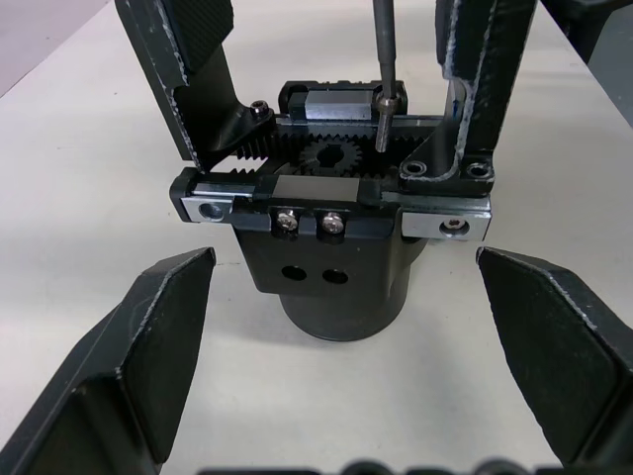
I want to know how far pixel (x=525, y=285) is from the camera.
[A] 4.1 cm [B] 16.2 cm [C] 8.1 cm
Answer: C
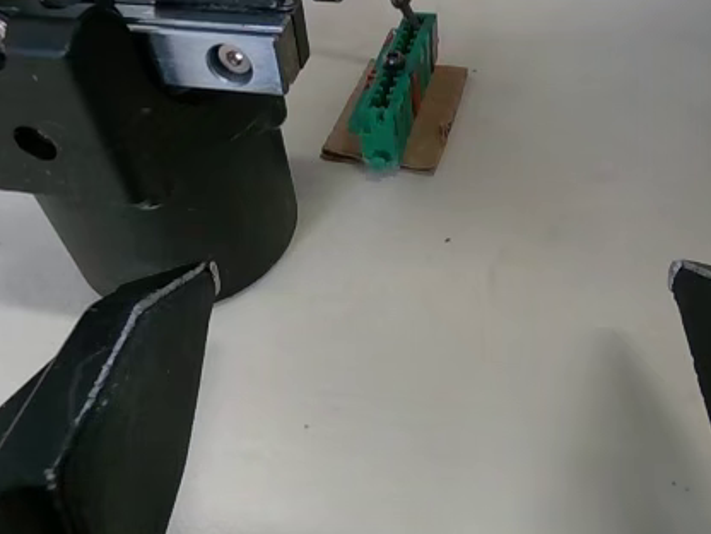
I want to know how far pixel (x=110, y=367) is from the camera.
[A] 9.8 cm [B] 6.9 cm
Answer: B
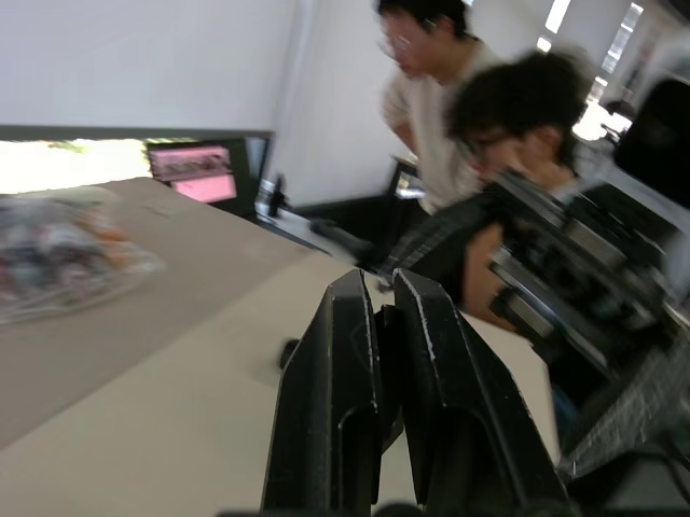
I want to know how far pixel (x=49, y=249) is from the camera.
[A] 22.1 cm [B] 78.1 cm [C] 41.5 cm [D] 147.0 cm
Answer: C
